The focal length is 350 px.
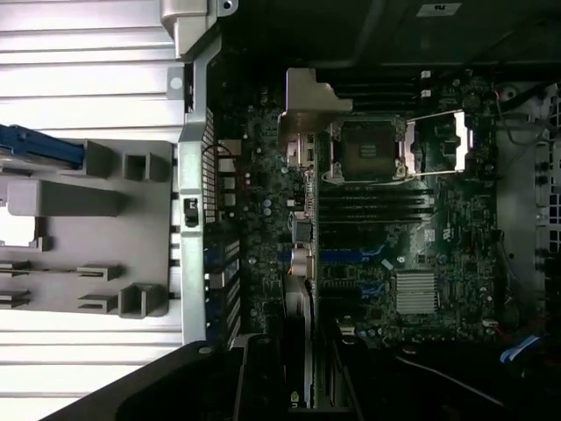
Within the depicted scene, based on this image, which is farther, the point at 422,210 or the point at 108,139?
the point at 108,139

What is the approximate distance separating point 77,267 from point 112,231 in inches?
2.35

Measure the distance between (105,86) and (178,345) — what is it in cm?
32.3

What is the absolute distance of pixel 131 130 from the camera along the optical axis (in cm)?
41.2

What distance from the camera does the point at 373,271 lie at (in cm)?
38.4

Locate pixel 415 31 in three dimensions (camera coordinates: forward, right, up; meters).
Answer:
(0.307, 0.122, 0.165)

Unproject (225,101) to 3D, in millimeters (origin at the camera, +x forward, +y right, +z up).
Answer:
(363, -57, 120)

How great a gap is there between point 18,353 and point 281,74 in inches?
18.16

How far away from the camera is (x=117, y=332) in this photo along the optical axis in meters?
0.411

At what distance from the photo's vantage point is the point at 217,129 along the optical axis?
36.6 centimetres

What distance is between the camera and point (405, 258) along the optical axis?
0.383 meters

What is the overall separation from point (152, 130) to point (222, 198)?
0.130 metres

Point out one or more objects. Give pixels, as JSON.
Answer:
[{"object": "white label", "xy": [438, 10]}]

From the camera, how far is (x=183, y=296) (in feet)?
0.784

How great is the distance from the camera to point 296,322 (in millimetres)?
137

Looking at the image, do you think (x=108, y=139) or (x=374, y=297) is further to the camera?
(x=108, y=139)

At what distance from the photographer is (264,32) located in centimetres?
30.1

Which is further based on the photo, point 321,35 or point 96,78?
point 96,78
